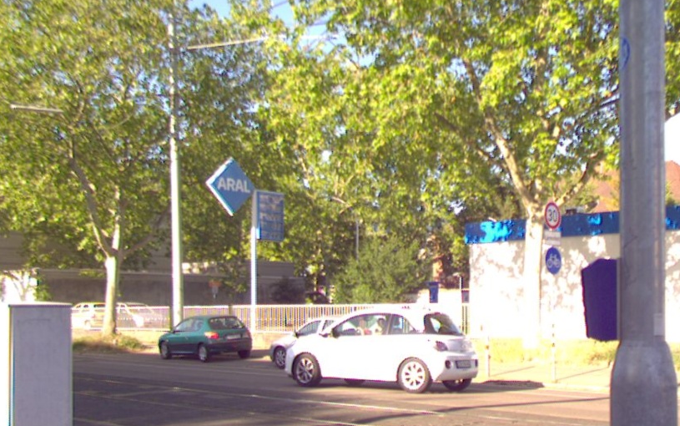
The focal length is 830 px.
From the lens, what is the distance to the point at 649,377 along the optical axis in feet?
55.4

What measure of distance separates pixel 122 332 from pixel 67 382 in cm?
3396

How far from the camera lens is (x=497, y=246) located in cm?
2789

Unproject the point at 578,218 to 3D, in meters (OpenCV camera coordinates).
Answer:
(7.48, 0.17, 25.54)

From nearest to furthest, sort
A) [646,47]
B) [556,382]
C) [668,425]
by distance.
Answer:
[646,47] → [668,425] → [556,382]

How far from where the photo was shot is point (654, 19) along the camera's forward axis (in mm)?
1867

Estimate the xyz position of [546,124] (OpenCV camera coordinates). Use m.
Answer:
(5.49, -2.27, 21.83)

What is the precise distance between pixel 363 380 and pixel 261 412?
11.5 ft

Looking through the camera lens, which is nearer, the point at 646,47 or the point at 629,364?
the point at 646,47

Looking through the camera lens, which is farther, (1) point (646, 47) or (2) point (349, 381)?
(2) point (349, 381)

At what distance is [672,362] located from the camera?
18035 mm

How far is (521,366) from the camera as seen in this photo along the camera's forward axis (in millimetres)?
20310

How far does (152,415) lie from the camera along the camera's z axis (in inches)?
436

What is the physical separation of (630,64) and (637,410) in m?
10.7

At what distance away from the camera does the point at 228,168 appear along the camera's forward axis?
31.5 m

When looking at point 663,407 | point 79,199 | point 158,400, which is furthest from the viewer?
point 79,199

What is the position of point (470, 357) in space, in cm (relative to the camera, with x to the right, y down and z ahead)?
(220, 233, 1361)

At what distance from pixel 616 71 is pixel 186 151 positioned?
107 ft

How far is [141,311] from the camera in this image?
45170mm

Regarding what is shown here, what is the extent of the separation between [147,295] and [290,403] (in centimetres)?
4046

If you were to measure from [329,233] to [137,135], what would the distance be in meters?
26.4

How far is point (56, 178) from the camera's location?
3277 cm

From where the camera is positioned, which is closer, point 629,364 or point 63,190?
point 629,364
